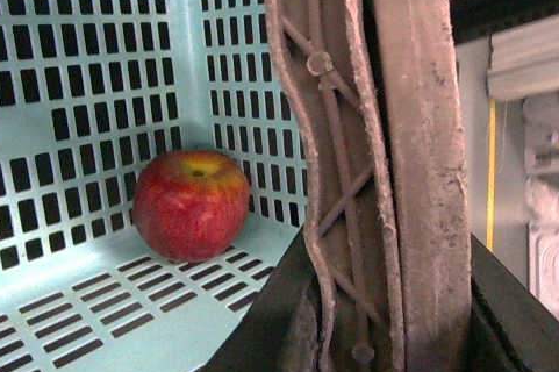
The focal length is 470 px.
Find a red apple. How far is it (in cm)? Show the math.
Position in the image: (193, 206)
Edges: (133, 199), (248, 212)
Span in pixels = sqrt((248 - 133)^2 + (212 - 199)^2) = 116 px
Physical span: about 7.6 cm
Depth = focal length * physical span / span in pixels = 470 * 7.6 / 116 = 30.8 cm
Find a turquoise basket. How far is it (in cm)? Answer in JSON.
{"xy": [69, 71], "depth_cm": 30.1}
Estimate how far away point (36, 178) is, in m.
0.291
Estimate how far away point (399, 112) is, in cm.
7.2
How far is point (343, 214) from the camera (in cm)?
7.7
